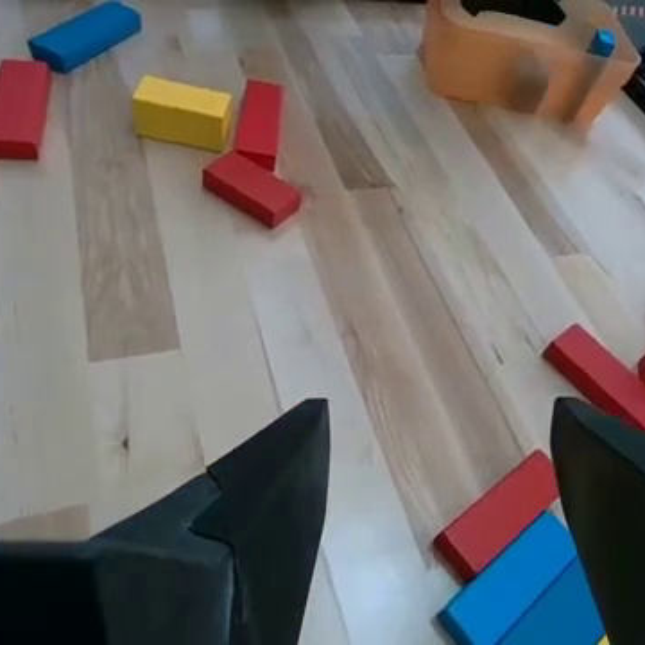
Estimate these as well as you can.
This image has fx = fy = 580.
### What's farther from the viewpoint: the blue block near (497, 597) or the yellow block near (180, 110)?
yellow block

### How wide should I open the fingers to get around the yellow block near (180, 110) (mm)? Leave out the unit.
40

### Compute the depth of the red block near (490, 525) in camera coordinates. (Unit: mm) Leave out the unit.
276

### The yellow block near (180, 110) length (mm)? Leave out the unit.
64

